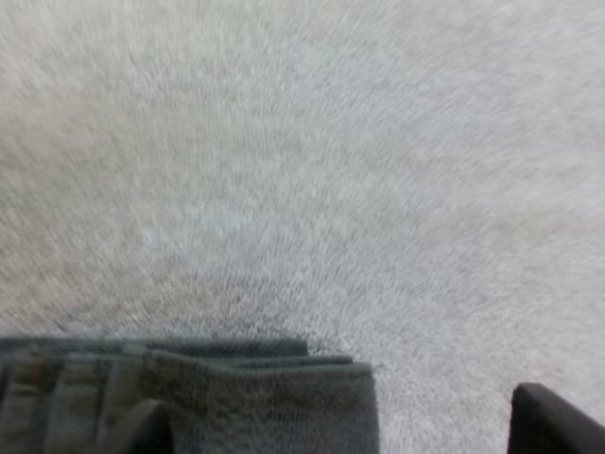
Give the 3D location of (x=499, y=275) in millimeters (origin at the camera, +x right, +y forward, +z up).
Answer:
(81, 255, -17)

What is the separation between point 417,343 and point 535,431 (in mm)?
159

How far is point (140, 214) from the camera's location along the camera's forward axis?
0.234 meters

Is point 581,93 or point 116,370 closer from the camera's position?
point 116,370

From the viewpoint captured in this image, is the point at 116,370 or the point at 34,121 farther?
the point at 34,121

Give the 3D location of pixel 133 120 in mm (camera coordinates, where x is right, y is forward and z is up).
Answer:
(-76, 243, 49)

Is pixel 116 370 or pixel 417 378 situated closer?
pixel 116 370

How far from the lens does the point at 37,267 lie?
0.222 metres

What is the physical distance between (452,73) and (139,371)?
19.3 centimetres

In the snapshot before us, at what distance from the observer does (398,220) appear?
25.4cm

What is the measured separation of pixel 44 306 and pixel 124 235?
3.9 cm

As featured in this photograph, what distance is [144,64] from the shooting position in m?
0.250

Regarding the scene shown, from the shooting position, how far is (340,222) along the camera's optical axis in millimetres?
248

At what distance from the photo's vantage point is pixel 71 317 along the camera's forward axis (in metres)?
0.219

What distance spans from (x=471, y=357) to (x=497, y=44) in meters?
0.148

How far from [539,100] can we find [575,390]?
0.133m

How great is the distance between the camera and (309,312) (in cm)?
23.6

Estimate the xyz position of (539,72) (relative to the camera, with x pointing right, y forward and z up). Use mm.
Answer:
(107, 278, 79)

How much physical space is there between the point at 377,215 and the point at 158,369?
0.392ft

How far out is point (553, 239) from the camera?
26.3 cm

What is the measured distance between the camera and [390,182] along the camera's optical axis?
0.841 ft
